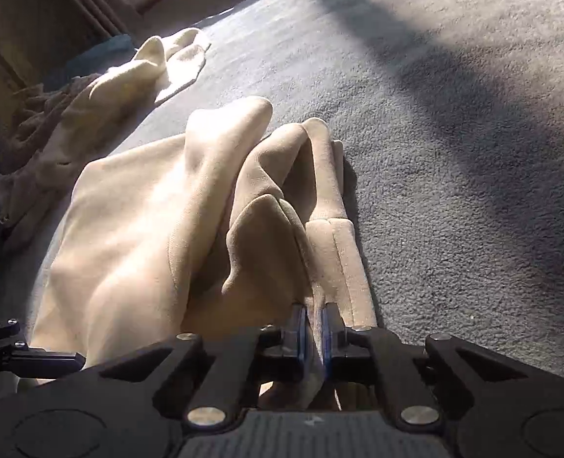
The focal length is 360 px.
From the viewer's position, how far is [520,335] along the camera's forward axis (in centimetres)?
12.6

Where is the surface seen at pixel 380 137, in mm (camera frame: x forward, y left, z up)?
(247, -69, 65)

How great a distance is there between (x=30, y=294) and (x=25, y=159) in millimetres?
390

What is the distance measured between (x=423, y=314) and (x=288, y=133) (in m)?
0.12

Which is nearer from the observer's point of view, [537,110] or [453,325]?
[453,325]

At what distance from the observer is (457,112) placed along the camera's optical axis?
223 millimetres

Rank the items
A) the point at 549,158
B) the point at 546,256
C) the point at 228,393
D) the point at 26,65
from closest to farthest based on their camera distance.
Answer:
the point at 228,393 → the point at 546,256 → the point at 549,158 → the point at 26,65

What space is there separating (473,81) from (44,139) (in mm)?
792

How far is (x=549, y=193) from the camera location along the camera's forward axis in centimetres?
15.2

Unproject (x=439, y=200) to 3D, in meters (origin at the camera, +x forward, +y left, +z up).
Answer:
(0.190, -0.087, 0.016)

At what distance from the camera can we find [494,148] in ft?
0.62

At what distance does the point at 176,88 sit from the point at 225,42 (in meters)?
0.17

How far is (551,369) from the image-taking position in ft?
0.36

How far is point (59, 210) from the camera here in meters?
0.57

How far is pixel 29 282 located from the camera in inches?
18.65

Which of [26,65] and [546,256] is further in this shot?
[26,65]

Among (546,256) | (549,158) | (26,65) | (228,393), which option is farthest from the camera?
(26,65)

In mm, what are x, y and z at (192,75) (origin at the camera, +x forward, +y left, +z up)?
(590, 161, 267)

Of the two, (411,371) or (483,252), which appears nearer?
(411,371)

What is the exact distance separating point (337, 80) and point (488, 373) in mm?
314

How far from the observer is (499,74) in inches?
8.74

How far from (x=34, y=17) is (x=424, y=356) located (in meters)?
2.07

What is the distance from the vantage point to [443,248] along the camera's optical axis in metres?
0.17
